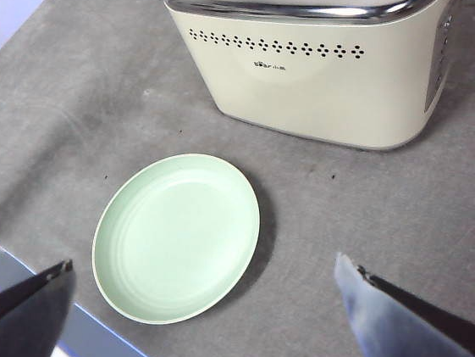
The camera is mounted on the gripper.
answer left or right: which way must the toaster move to be horizontally centred in the image? -> Left.
Please state how far the toaster near (348, 69) has to travel left/right, up/down and forward/back, in directions relative to the camera, to get to the plate near (176, 233). Measure in cm. A rough figure will do. -> 15 centimetres left, then 14 centimetres down, then 13 centimetres forward.
Would the plate near (176, 233) be narrow enough for fingers opened to 11 centimetres? Write 1 for yes and 0 for no. -> 0
